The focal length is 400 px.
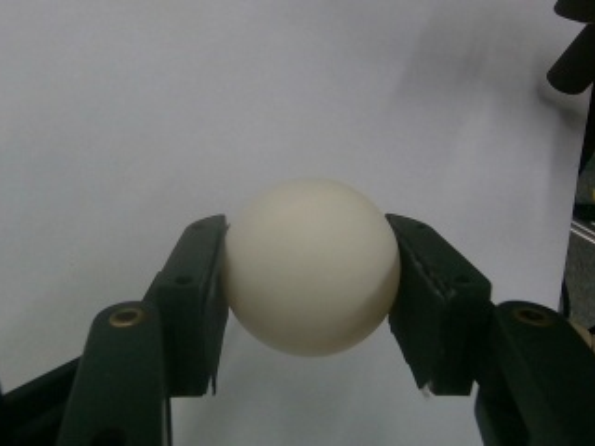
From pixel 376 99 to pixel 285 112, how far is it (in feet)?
0.189

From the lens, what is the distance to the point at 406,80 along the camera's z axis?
9.68 inches

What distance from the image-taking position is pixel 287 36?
236 mm

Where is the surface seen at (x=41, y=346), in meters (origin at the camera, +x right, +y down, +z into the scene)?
(-0.082, 0.040, 0.122)

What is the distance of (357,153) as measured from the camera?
0.204 m

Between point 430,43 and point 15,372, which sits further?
point 430,43

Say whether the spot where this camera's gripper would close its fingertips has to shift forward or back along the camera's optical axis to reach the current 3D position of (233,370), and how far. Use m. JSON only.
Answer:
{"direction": "forward", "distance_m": 0.024}

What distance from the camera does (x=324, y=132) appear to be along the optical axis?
8.06 inches

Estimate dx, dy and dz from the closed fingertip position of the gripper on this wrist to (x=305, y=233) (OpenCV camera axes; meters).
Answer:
(0.000, -0.005, -0.043)

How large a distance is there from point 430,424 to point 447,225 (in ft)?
0.294

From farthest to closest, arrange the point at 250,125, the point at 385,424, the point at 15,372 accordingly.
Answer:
the point at 250,125 > the point at 385,424 > the point at 15,372

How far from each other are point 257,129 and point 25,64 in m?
0.111

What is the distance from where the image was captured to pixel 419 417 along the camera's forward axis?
0.485 feet

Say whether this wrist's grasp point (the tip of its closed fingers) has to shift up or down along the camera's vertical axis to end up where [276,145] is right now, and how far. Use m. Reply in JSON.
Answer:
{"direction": "up", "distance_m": 0.043}

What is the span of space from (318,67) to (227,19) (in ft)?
0.197

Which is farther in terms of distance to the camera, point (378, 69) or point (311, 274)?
point (378, 69)

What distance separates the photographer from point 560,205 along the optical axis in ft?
0.750

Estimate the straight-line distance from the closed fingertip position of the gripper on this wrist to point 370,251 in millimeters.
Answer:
43

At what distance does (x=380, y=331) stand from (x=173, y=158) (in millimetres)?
111

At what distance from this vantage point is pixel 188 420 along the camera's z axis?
125mm

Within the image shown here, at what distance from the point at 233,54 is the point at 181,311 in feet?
0.589

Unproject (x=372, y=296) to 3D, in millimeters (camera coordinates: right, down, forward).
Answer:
(13, 13, 71)

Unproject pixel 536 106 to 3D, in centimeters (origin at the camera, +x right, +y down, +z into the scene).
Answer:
(15.3, -7.5, 27.0)

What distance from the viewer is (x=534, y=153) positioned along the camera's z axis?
0.245m

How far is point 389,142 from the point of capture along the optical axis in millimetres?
215

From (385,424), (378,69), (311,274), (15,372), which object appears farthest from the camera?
(378,69)

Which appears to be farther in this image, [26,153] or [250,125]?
[250,125]
